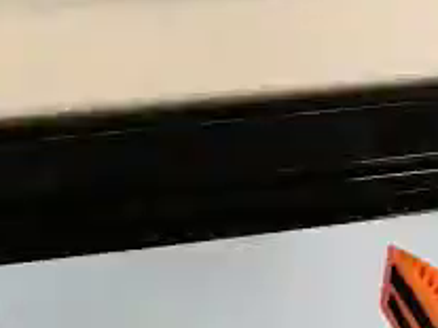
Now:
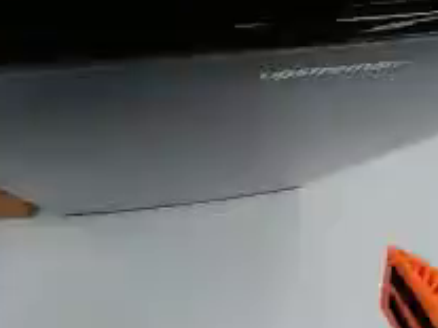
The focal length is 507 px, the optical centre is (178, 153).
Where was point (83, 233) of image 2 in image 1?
hidden
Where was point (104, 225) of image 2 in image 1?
hidden
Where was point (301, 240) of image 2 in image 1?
[299, 241]
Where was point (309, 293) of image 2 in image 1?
[305, 295]
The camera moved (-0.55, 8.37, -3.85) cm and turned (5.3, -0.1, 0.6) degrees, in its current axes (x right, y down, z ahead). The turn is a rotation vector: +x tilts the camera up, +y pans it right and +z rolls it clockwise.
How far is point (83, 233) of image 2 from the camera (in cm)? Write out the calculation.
In image 1: hidden, so can't triangulate
Depth by eye: about 94.2 cm
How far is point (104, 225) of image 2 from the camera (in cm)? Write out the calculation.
In image 1: hidden, so can't triangulate
Depth by eye: about 94.9 cm
